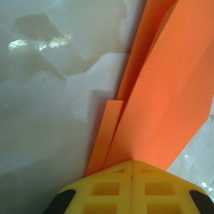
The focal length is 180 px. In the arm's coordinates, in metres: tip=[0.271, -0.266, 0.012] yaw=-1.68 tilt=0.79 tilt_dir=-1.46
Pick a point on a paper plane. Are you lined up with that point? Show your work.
Paper plane: pixel (171, 92)
Where the gripper would land if it went straight down: (130, 169)
Gap right in the picture ≈ 0.028 m
Gap up in the picture ≈ 0.036 m
Picture right, in the arm's axes = (cos(yaw), sin(yaw)) = (cos(-1.68), sin(-1.68)) = (-0.109, -0.994)
Picture up, in the arm's axes = (-sin(yaw), cos(yaw)) = (0.994, -0.109)
Move = gap right · picture right + gap up · picture up = 0.028 · (-0.109, -0.994) + 0.036 · (0.994, -0.109) = (0.033, -0.032) m
New position = tip + move = (0.271, -0.266) + (0.033, -0.032) = (0.304, -0.298) m
Length of the move = √(0.033² + (-0.032)²) = 0.046 m
Lined up (within 0.02 m)? 0.046 ≥ 0.02, so no
